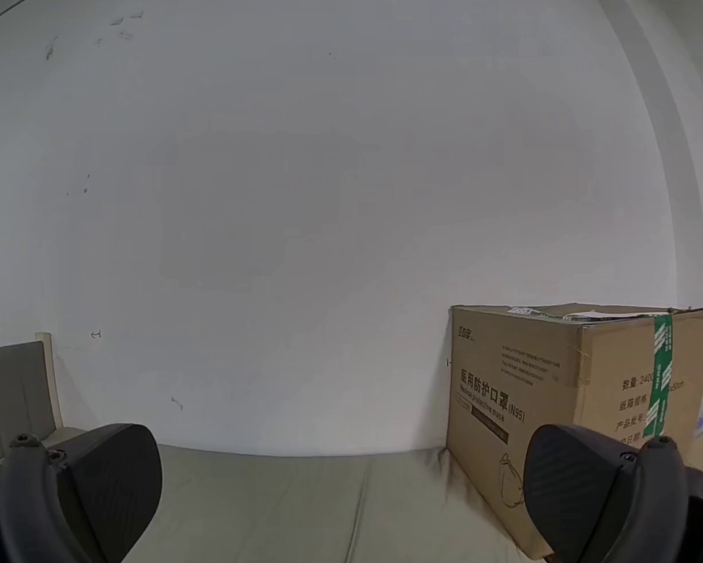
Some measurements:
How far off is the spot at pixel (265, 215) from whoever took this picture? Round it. 100 cm
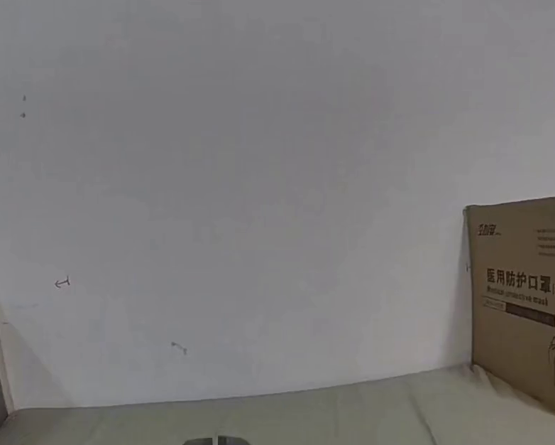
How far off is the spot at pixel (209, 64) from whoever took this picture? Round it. 115 cm
